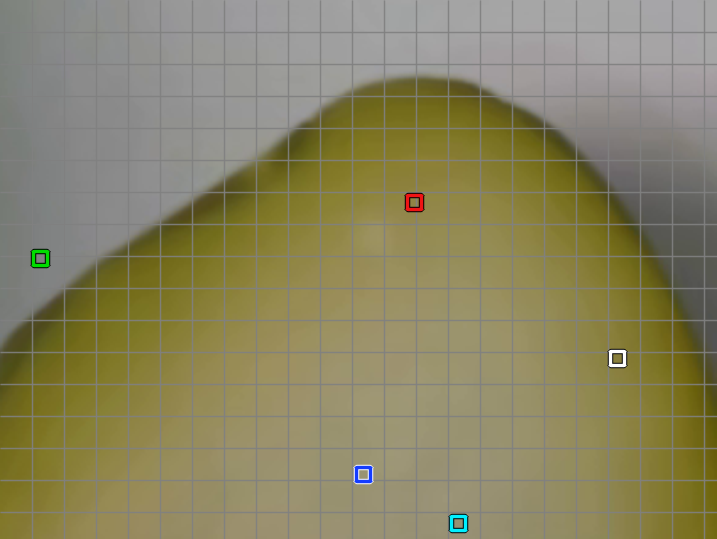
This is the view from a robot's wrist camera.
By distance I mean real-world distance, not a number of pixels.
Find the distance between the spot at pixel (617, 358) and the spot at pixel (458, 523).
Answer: 1.3 centimetres
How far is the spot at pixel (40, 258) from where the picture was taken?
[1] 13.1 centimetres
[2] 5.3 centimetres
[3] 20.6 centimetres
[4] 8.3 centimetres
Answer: 1
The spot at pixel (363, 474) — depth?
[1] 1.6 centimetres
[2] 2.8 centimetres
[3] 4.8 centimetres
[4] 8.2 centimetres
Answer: 4
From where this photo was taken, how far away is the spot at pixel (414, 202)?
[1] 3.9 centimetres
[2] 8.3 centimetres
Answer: 2
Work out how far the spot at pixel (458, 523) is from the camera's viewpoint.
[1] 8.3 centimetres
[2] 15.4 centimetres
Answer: 1
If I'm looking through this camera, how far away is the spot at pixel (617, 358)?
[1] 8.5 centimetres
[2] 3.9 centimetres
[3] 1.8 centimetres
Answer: 1
